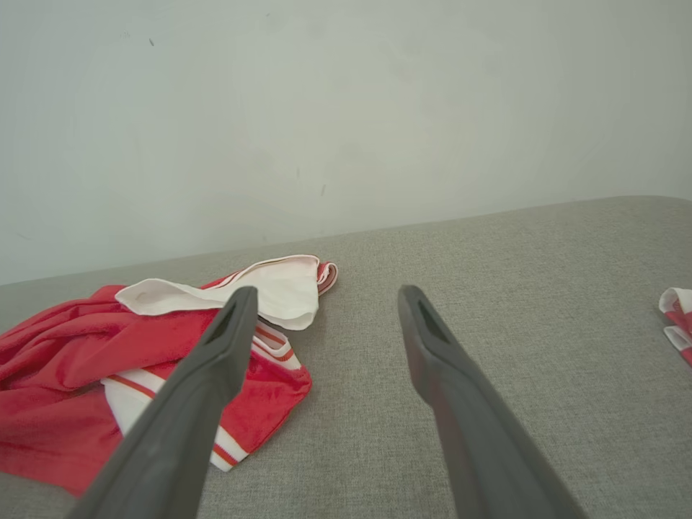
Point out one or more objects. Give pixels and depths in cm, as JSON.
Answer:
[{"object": "garment", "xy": [21, 382], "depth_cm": 22.8}]

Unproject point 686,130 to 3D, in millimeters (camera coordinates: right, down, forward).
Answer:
(478, -182, 487)

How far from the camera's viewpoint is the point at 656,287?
25.6cm

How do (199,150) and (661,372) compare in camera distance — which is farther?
(199,150)

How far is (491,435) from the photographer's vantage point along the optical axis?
64mm

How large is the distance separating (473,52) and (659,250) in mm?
313

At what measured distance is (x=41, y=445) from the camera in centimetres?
20.2

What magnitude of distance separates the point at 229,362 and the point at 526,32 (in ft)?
1.737

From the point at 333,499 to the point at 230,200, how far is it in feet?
1.580

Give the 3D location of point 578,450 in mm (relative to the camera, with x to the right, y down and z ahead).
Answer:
(113, 93, 172)

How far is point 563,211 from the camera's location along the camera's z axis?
0.388 m

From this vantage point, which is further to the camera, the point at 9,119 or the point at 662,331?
the point at 9,119

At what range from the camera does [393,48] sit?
17.56 inches

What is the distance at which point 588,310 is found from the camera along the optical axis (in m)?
0.245

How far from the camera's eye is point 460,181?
0.540 m

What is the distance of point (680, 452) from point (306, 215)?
1.633 ft

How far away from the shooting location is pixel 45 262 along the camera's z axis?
0.639 meters

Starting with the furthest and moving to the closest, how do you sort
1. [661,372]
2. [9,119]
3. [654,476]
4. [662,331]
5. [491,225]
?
[9,119] > [491,225] > [662,331] > [661,372] > [654,476]
